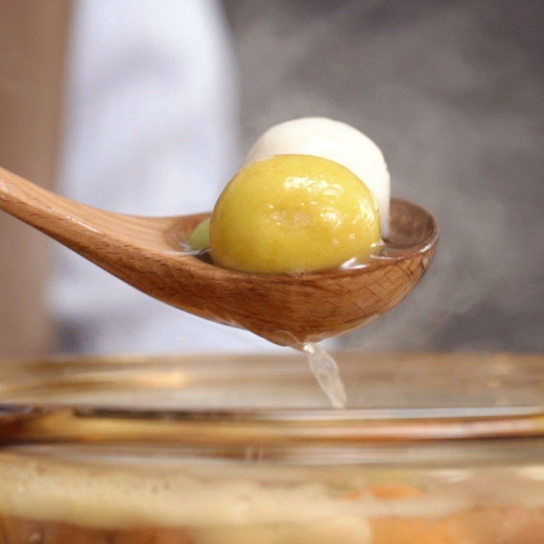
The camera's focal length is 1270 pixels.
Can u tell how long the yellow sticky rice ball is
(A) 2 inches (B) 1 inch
B
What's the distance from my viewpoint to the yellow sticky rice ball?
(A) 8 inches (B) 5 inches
A
